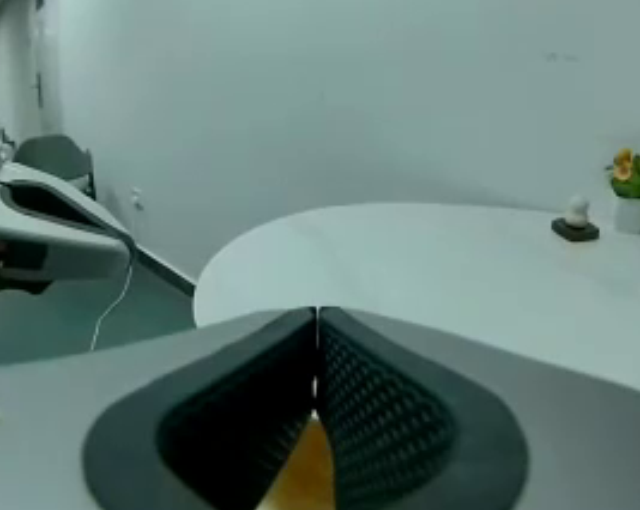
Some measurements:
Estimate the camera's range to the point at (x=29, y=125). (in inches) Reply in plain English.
In camera coordinates, the point at (x=29, y=125) has a depth of 126.9 inches.
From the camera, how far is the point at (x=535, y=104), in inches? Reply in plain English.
From the lens, the point at (x=535, y=104) is about 22.4 inches away.
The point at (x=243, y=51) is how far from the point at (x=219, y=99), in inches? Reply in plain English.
The point at (x=219, y=99) and the point at (x=243, y=51) are 7.9 inches apart.
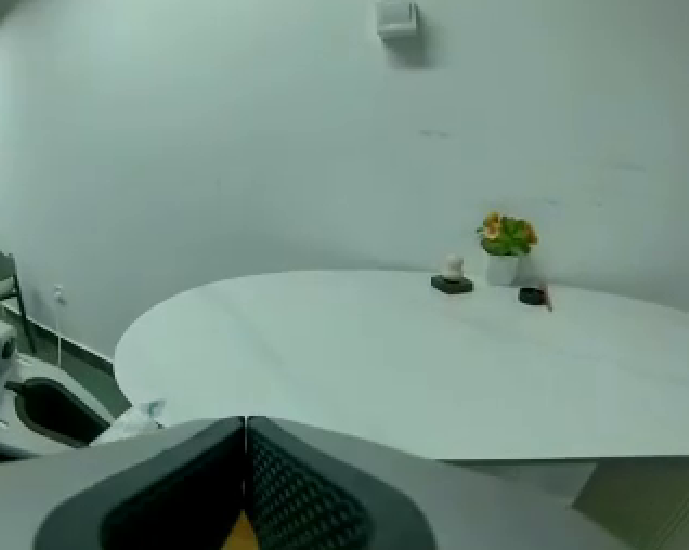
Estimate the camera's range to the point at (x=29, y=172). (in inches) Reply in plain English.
In camera coordinates, the point at (x=29, y=172) has a depth of 44.8 inches.
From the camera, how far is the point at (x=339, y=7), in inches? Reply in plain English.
From the lens, the point at (x=339, y=7) is about 24.4 inches away.
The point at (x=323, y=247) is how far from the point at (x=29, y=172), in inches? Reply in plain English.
The point at (x=29, y=172) and the point at (x=323, y=247) are 64.9 inches apart.
